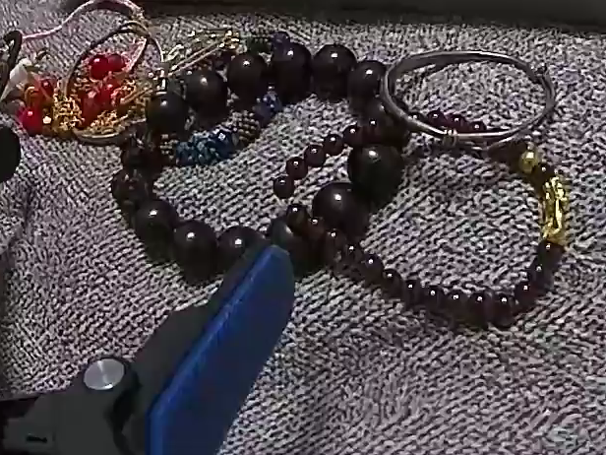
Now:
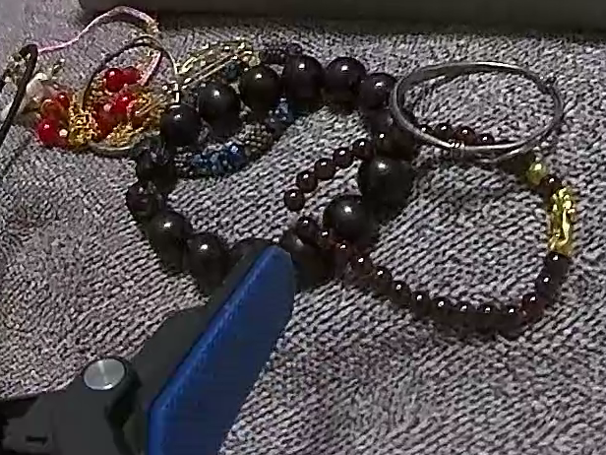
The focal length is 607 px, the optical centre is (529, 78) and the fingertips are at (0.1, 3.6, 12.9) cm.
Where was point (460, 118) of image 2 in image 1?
[451, 106]
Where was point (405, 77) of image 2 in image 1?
[395, 65]
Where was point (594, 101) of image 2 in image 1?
[585, 91]
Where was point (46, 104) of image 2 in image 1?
[30, 92]
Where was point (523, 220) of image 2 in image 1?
[515, 208]
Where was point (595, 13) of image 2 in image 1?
[586, 4]
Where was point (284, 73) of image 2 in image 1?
[272, 61]
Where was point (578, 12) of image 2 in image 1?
[569, 2]
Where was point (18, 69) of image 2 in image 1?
[1, 56]
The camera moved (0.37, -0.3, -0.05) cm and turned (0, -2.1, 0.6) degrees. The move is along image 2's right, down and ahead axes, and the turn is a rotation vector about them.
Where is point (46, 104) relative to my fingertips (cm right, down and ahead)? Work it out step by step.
In image 1: (30, 92)
Lens distortion: too large to triangulate
Depth ≈ 18.0 cm
Right of the camera ≈ -18.8 cm
Down from the camera ≈ 1.0 cm
Offset = (right, down, depth) - fingertips = (-18.8, 1.0, 18.0) - (0.1, 3.6, 12.9) = (-18.9, -2.6, 5.1) cm
Would closing now pinch that exact spot? no
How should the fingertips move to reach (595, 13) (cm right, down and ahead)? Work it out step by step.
In image 1: (586, 4)
Lens distortion: too large to triangulate
Depth ≈ 19.7 cm
Right of the camera = (x - centre x) · depth / focal length = (595 - 529) · 19.7 / 607 = 2.1 cm
Down from the camera = (y - centre y) · depth / focal length = (13 - 78) · 19.7 / 607 = -2.1 cm
Offset = (right, down, depth) - fingertips = (2.1, -2.1, 19.7) - (0.1, 3.6, 12.9) = (2.0, -5.7, 6.8) cm
Would closing now pinch that exact spot? no
